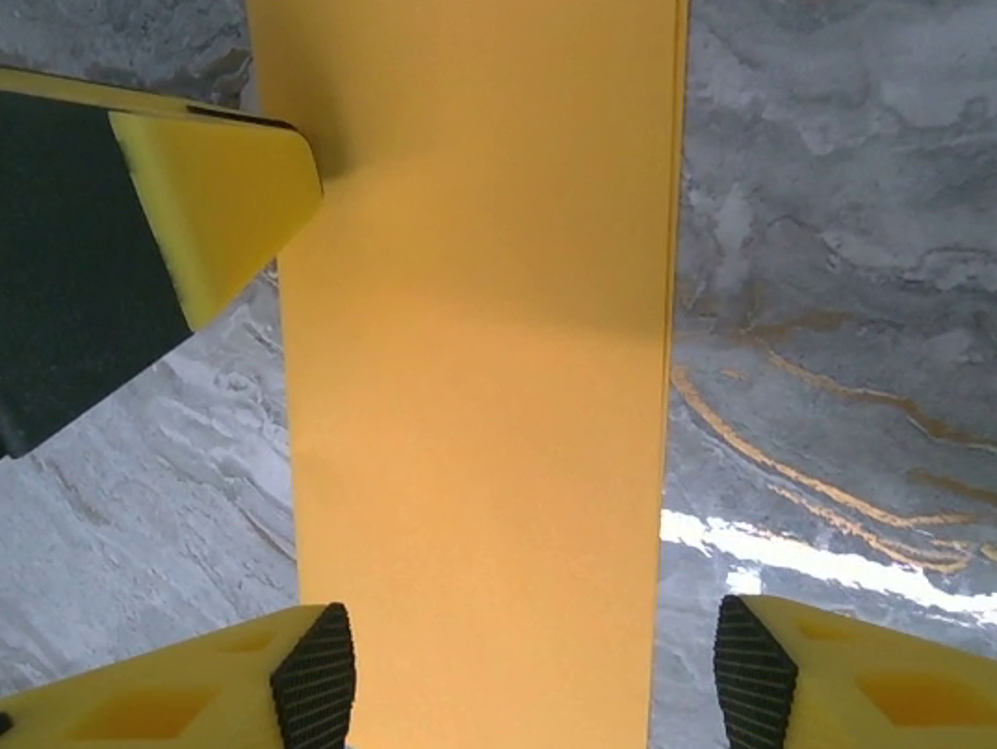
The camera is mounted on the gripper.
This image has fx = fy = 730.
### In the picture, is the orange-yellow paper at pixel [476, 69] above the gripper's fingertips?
yes

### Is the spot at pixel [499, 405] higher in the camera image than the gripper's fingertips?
yes

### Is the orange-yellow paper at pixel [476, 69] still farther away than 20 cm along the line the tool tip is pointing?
no

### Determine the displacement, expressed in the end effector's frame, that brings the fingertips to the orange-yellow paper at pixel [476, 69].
left: 1.0 cm; up: 6.3 cm; forward: 7.1 cm

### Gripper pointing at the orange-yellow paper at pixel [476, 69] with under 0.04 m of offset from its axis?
no

